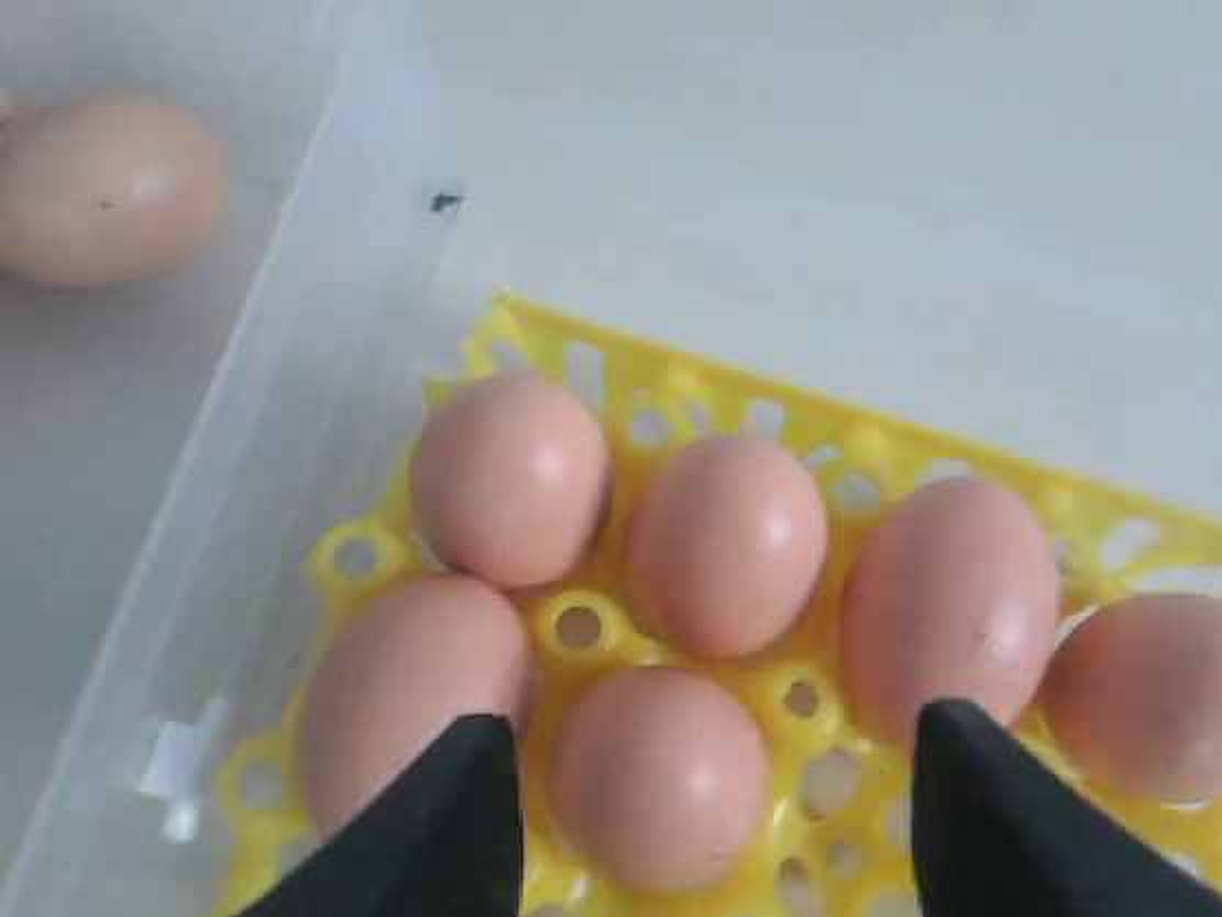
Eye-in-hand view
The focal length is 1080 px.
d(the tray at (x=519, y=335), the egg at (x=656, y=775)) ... 120 millimeters
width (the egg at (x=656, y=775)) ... 41 millimeters
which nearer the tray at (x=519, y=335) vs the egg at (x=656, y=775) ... the egg
